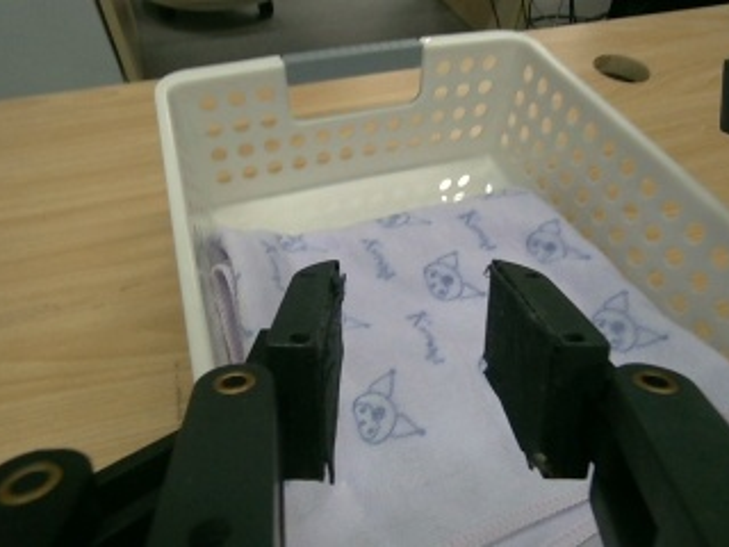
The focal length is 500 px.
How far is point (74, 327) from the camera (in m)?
0.246
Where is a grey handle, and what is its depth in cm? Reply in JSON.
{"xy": [356, 60], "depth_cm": 26.7}
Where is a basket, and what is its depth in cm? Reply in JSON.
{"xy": [586, 172], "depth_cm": 25.8}
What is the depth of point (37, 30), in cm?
110.2
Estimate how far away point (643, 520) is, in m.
0.062
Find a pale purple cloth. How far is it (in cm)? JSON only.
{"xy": [452, 343], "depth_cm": 21.4}
